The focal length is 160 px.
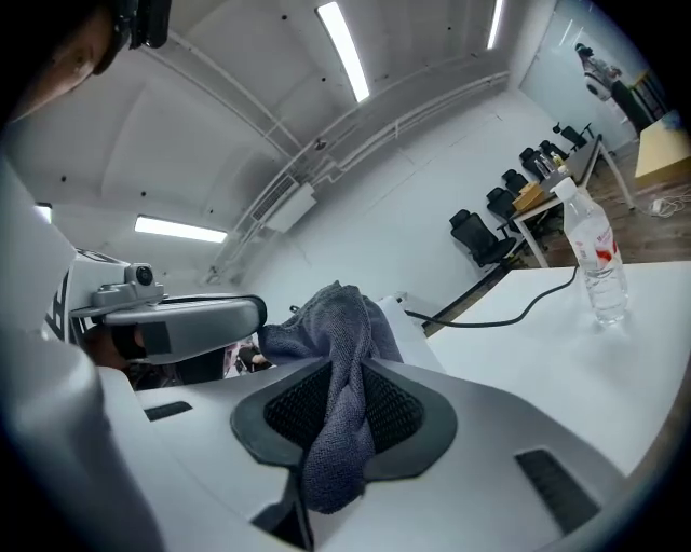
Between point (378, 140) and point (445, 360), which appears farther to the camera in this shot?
point (378, 140)

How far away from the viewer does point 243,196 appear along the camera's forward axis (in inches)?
87.70

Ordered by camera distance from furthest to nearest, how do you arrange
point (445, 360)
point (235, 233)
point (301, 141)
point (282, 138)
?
point (235, 233) → point (301, 141) → point (282, 138) → point (445, 360)

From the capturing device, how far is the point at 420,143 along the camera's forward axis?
7.319ft

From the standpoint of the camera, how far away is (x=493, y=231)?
1.982 metres

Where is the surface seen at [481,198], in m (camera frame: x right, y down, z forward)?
(2.132, -1.272, 2.009)

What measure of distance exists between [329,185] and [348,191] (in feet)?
1.268

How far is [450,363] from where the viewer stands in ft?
1.183

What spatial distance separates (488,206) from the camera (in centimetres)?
194.9

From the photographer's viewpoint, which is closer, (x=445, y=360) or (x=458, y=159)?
(x=445, y=360)

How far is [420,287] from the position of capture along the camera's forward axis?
2.396 m

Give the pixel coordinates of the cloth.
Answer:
(340, 356)

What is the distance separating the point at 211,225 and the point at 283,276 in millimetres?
1599

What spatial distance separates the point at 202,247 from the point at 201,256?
8.14 inches

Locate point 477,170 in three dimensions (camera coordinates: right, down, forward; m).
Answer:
(2.168, -1.789, 1.974)

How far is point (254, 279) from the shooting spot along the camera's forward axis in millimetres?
3372

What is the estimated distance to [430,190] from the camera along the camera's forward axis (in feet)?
7.427

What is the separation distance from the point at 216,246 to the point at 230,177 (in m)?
1.326
